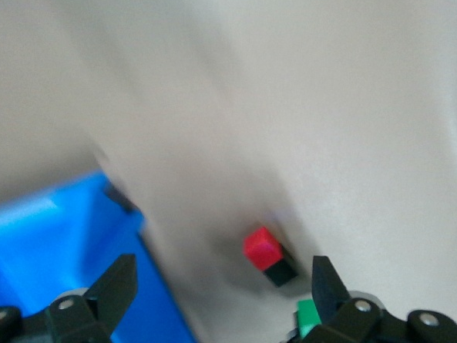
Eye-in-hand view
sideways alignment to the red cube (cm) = 3.2 to the right
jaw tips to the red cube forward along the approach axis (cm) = 18.8
